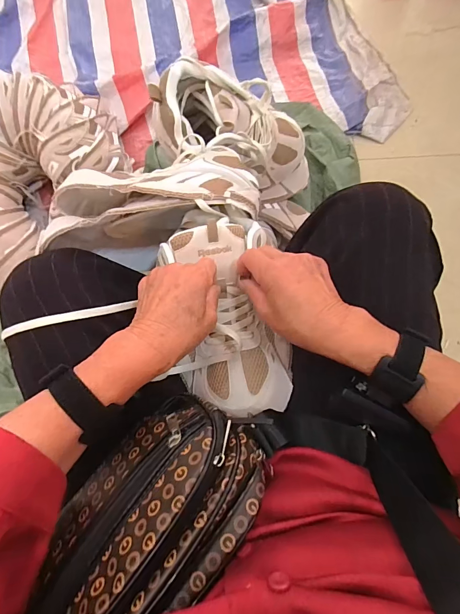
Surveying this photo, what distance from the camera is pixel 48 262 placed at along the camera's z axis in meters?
0.35

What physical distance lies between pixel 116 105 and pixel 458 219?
3.111ft

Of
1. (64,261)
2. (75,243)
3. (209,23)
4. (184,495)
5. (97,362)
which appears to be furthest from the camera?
(209,23)

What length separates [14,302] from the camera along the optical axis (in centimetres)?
34.5

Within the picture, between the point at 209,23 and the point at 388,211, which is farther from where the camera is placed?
the point at 209,23

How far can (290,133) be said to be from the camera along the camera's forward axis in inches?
22.90

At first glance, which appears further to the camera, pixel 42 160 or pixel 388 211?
pixel 42 160

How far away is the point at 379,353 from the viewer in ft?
0.94

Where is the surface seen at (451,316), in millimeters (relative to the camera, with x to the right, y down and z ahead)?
(533, 23, 823)

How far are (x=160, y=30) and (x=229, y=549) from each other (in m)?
1.26

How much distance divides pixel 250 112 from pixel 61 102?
474 millimetres

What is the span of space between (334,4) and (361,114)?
38.2 cm

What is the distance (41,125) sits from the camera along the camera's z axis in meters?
0.73

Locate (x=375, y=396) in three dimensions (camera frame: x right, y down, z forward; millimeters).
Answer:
(132, 81, 311)

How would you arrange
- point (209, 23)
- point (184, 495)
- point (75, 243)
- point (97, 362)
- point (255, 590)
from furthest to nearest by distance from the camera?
point (209, 23)
point (75, 243)
point (97, 362)
point (184, 495)
point (255, 590)

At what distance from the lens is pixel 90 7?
3.353ft

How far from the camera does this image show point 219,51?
3.078ft

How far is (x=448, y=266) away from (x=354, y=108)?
483mm

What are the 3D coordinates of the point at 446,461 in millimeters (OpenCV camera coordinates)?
(194, 138, 307)

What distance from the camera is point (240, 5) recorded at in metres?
1.04

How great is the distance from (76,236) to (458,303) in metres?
0.85

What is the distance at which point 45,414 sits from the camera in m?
0.24
